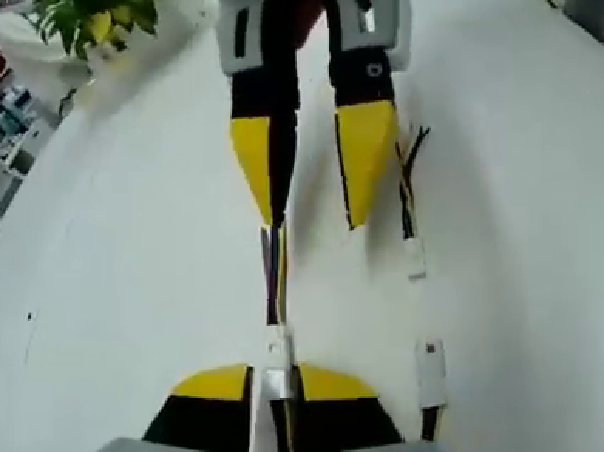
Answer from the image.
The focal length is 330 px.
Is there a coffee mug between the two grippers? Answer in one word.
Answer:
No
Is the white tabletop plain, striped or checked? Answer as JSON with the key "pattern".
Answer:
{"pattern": "plain"}
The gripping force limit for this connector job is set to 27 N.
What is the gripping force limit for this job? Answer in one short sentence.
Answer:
The gripping force limit is 27 N.
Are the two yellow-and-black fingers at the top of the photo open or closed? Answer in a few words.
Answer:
Open, with a gap between them
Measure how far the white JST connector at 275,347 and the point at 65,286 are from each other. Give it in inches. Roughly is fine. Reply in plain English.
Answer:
10 inches
